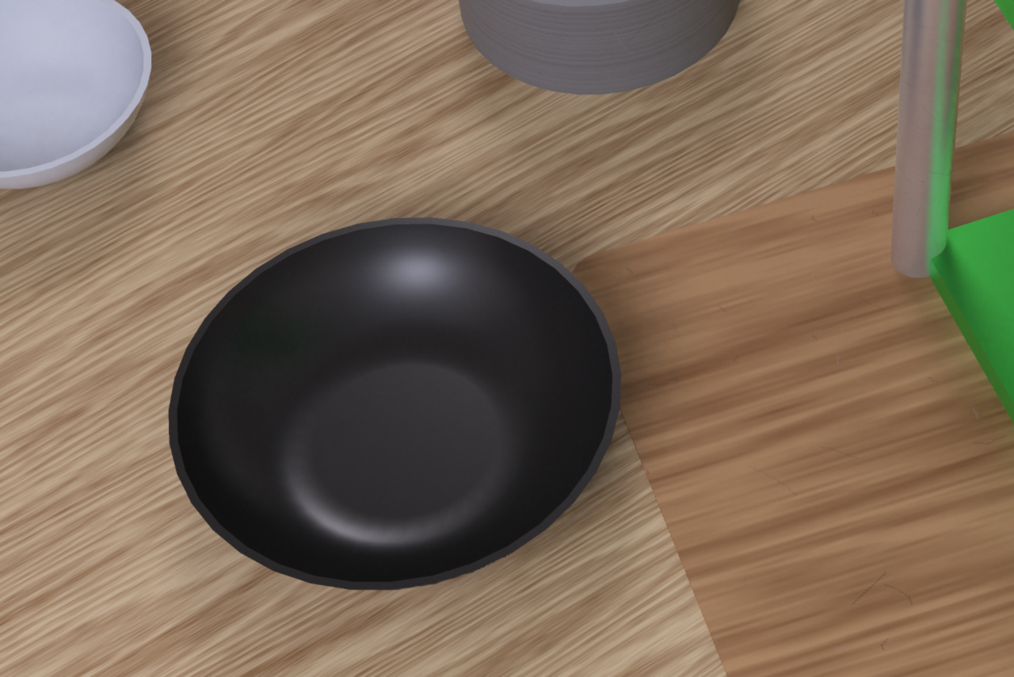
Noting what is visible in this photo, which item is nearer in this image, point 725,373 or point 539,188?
point 725,373

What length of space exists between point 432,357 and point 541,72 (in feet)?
0.450

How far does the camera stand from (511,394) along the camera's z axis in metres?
0.793

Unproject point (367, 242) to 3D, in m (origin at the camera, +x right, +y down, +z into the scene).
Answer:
(-0.050, -0.035, 0.811)

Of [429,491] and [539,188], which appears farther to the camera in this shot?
[539,188]

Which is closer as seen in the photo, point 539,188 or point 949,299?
point 949,299

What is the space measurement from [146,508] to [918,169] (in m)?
0.289

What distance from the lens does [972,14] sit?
88.6cm

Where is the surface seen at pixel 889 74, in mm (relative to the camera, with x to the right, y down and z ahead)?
(147, -102, 871)

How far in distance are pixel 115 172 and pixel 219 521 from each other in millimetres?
196

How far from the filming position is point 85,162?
0.855m

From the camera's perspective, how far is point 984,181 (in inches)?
32.78

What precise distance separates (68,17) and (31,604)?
0.856 feet

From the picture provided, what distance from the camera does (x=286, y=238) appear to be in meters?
0.852

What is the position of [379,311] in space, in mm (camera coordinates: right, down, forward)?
(-46, -10, 814)

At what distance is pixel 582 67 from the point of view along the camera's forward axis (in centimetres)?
86.9

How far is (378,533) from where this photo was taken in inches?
30.05

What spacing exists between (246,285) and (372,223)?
0.051 meters

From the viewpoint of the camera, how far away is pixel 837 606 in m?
0.732

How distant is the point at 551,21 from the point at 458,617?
0.784 ft

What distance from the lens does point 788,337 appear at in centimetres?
79.9
